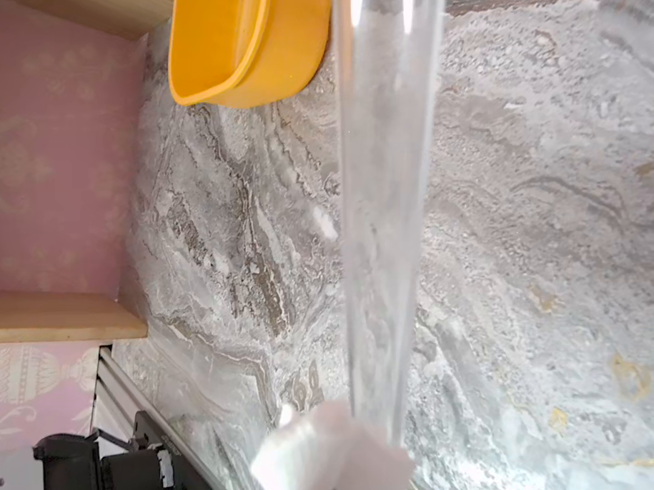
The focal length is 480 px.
Query: Compute the depth of the surface at (x=525, y=228) in camera coordinates. Roughly is fine. Don't use digits.
Result: nine inches
Query: Distance from camera to the surface at (x=22, y=461) minus distance to the surface at (x=552, y=204): what is it? Roughly is fine. Don't use digits.
Result: six inches
Query: 6 inches — is the surface at (x=597, y=198) closer than that to the camera? Return a boolean.
Result: false
Query: Say how far the surface at (x=525, y=228) is from the surface at (x=334, y=10). Roughly is fine. Don't use digits.
Result: eight inches
